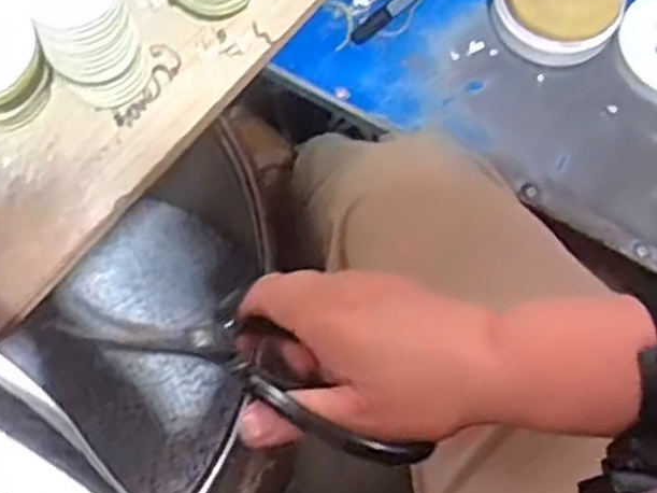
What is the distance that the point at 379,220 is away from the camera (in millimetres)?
597

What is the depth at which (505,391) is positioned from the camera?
0.380 meters

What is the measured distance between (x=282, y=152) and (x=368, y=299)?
0.702m

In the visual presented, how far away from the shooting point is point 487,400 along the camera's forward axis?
380 millimetres

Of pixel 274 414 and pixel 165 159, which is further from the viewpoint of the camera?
pixel 165 159

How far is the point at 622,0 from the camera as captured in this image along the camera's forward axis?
67.6cm

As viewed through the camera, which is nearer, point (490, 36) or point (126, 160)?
point (126, 160)

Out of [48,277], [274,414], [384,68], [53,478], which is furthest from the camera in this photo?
[384,68]

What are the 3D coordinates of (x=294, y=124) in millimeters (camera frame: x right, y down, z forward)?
(-49, -174, 1156)

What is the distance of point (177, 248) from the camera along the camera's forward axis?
41.01 inches

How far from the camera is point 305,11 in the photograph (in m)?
0.655

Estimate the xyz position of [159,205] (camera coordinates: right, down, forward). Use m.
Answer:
(-0.226, -0.056, 1.091)

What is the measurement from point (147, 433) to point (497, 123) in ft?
1.604

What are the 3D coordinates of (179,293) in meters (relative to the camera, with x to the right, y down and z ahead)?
(-0.183, 0.055, 1.007)

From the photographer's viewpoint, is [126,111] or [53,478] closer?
[53,478]

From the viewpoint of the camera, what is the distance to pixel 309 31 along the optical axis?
27.33 inches

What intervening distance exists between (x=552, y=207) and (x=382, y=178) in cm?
14.6

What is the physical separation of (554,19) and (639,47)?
0.077 m

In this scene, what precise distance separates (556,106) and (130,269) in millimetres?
589

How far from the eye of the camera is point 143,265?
3.424 ft

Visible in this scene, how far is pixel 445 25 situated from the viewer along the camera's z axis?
27.49 inches

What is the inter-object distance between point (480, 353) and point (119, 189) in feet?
1.053

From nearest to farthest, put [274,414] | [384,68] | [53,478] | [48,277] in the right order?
1. [53,478]
2. [274,414]
3. [48,277]
4. [384,68]
